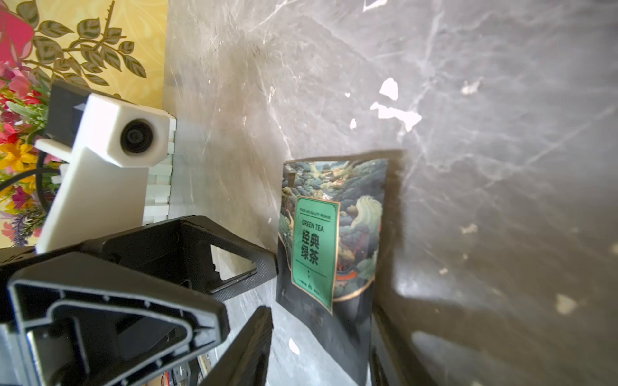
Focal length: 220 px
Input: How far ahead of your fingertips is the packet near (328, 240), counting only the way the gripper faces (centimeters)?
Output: 2.7 centimeters
